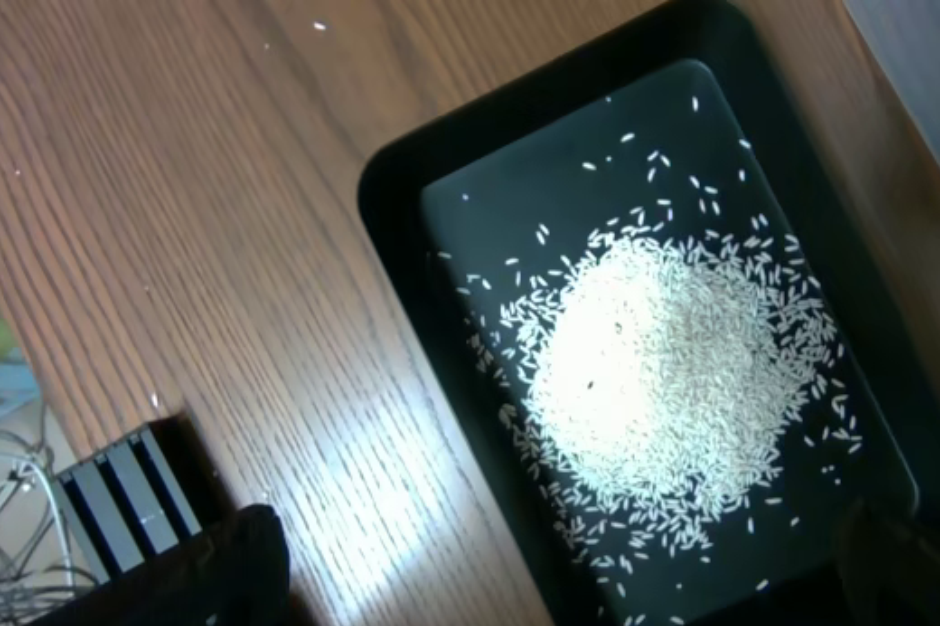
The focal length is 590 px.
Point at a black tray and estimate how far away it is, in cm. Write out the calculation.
Position in the image: (478, 178)
Edges: (478, 459), (871, 267)
Span in pixels = sqrt((871 - 478)**2 + (459 - 267)**2) = 437 px
Real span ~ 19.7 cm
Distance = focal length * real span / span in pixels = 590 * 19.7 / 437 = 26.6 cm
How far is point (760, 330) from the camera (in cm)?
27.9
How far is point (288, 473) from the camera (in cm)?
29.6
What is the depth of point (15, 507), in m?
1.152
